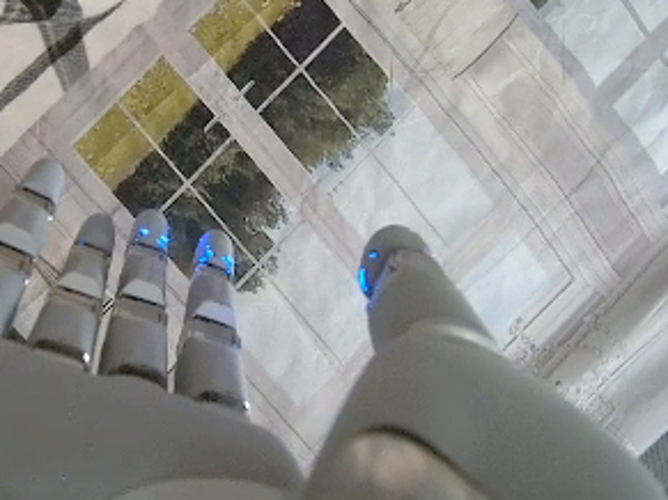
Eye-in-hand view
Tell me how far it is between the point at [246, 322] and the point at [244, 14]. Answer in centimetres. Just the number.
35.1

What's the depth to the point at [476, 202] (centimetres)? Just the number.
73.0

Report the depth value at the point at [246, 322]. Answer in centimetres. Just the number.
63.8

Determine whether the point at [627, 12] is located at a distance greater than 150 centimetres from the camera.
No

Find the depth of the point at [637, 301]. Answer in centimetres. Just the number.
80.8

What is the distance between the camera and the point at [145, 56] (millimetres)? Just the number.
584

